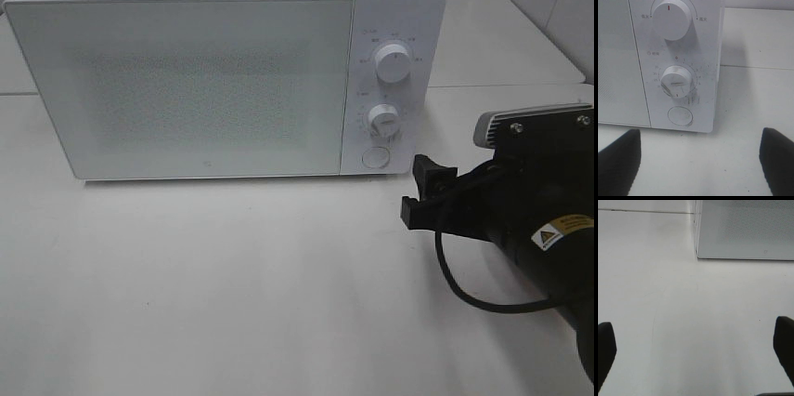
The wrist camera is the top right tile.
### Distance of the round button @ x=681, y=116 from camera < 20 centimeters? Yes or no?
No

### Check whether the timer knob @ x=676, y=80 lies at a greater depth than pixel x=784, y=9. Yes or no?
No

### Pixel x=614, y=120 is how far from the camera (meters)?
0.312

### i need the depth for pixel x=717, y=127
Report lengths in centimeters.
33.6

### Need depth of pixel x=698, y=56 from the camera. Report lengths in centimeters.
23.0

